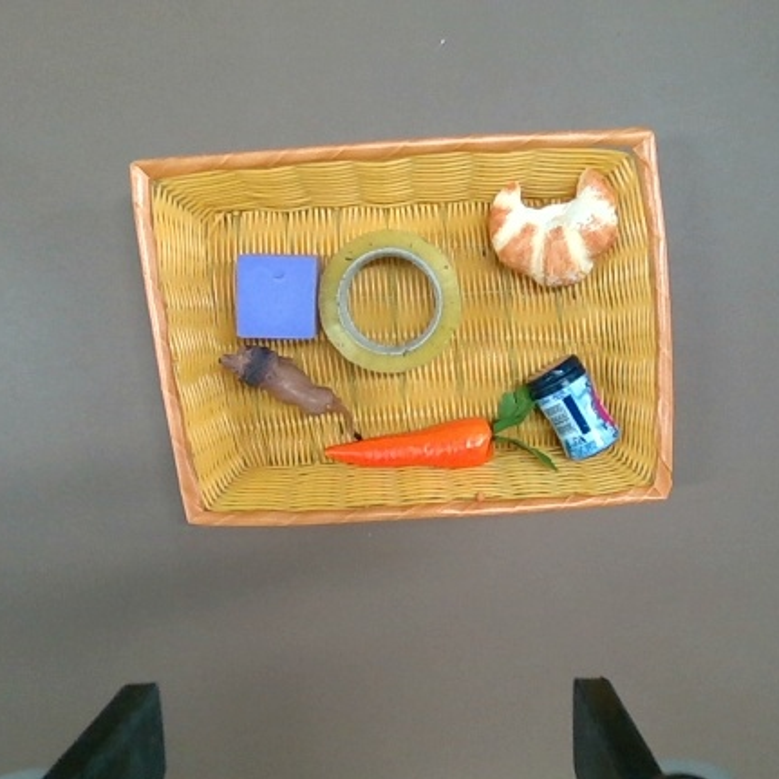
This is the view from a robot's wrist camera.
In the camera image, the purple cube at <273, 284> is absent from which side of the croissant at <550, 243>: right or left?
=> right
Suppose the purple cube at <273, 284> and the tray at <250, 452> traded containers that were each made to measure. Which would end up with spare room, the tray at <250, 452> or the purple cube at <273, 284>?
=> the purple cube
Photographed from the same distance, which would take up fewer pixels in the image, the tape at <358, 347> or the tray at <250, 452>?
=> the tape
Suppose something hits the tape at <358, 347> on the side next to the croissant at <550, 243>. Does the tape at <358, 347> move left or right in the image?
=> left
